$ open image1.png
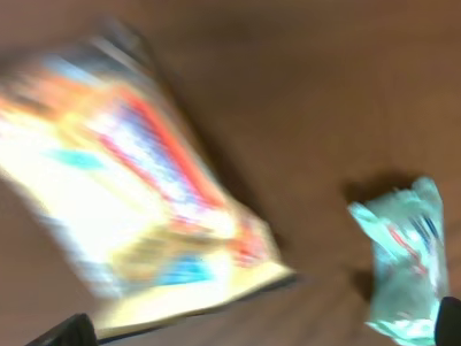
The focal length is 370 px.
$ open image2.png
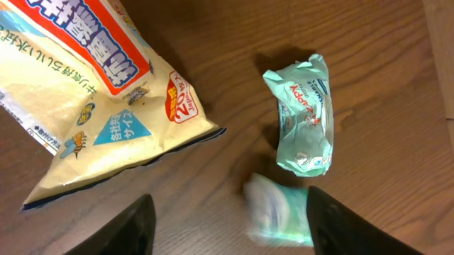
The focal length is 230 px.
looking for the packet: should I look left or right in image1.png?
right

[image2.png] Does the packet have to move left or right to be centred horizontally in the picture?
left

